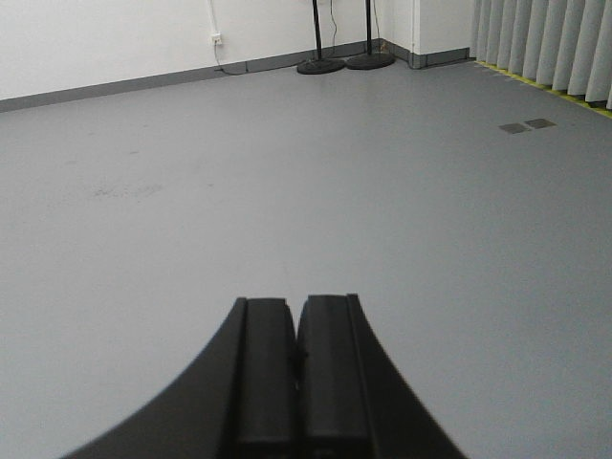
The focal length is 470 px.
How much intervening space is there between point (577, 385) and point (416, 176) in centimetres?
112.3

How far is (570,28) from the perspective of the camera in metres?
2.468

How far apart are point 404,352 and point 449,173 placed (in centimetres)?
103.9

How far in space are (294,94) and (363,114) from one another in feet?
2.351

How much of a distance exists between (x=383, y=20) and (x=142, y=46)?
6.525ft

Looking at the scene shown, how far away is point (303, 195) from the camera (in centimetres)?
205.2

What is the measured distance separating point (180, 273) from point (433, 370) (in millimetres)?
912

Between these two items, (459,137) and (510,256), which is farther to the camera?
(459,137)

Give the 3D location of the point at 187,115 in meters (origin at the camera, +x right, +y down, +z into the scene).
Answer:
(-0.742, -0.635, 3.223)

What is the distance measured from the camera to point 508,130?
7.784 ft

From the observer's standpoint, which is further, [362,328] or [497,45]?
[497,45]

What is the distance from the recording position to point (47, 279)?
1734 mm

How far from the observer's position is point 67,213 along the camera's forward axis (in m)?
2.178

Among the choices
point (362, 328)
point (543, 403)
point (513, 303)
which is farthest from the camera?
point (513, 303)

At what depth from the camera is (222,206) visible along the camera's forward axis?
2063 mm

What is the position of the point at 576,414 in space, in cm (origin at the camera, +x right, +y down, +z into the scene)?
(61.1, 45.2, 104.5)

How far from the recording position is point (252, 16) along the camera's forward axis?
3854mm

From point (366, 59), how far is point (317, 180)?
1995mm

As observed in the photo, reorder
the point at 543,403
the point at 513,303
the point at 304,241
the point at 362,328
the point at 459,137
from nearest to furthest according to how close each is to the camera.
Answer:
the point at 362,328
the point at 543,403
the point at 513,303
the point at 304,241
the point at 459,137

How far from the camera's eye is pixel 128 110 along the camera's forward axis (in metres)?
3.488

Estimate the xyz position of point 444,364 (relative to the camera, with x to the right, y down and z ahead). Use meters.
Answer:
(0.371, 0.395, 1.201)

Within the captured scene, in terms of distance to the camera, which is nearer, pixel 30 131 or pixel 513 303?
pixel 513 303

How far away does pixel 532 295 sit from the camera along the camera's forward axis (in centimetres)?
136.9
